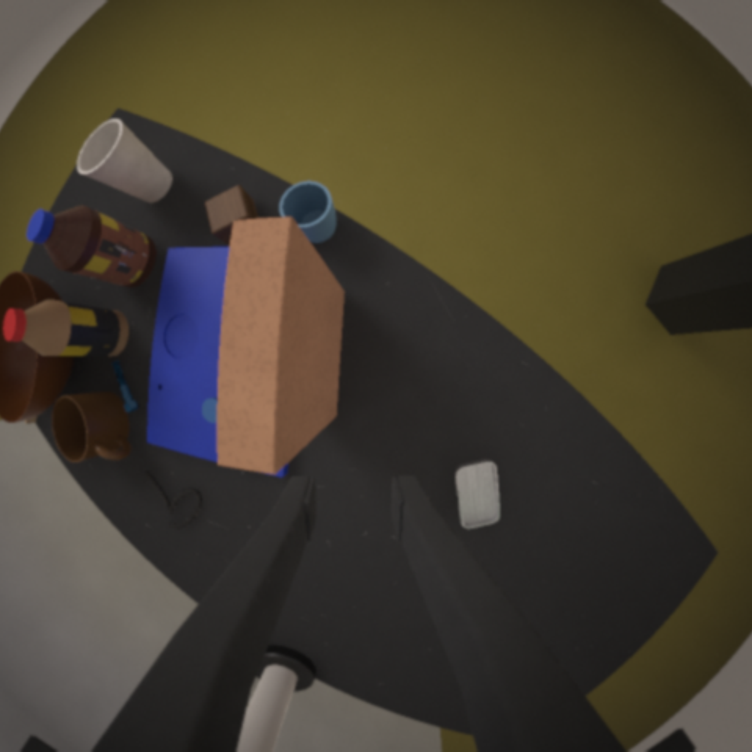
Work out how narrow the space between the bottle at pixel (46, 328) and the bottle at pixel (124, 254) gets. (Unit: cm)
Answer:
3.1 cm.
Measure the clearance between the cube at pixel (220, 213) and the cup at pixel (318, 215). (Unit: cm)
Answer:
3.6 cm.
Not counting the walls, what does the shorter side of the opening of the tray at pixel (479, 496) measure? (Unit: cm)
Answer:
3.7 cm.
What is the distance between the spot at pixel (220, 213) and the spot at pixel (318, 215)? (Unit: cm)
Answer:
9.8 cm.
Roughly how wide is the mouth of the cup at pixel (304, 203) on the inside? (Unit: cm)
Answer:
4.1 cm.
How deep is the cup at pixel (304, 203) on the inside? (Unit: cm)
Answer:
4.9 cm.
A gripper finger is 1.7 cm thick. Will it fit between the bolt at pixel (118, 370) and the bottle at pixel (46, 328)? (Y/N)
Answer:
N.
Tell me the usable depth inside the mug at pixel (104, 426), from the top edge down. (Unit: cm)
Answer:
6.4 cm.
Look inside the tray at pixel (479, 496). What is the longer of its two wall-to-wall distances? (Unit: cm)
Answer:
6.4 cm.
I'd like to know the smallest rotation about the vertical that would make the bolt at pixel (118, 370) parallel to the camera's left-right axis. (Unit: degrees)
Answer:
63 deg.
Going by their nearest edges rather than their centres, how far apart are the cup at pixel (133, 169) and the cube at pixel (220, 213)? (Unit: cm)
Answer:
9.7 cm.
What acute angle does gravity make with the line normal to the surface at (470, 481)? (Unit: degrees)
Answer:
0 deg.
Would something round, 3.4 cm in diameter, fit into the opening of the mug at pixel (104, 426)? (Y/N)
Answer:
Y.
